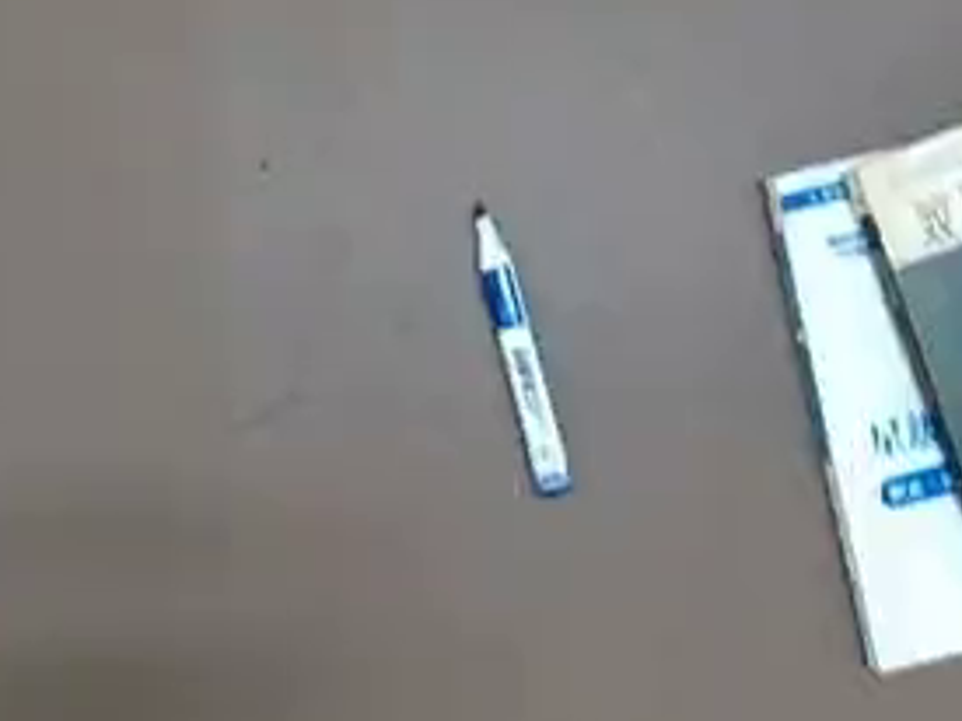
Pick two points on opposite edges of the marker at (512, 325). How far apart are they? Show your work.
Actual size ≈ 13.8 cm
Edge pixels: (481, 203), (556, 495)
Size in pixels = √((556 - 481)² + (495 - 203)²) = 301 px
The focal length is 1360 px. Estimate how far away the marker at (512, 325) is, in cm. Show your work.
Depth = focal length · actual size / size in pixels = 1360 · 13.8 / 301 = 62.4 cm
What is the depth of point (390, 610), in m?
0.62
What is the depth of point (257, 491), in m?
0.62
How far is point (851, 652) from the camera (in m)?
0.64
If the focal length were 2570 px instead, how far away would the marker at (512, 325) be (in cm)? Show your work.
Depth = focal length · actual size / size in pixels = 2570 · 13.8 / 301 = 117.8 cm
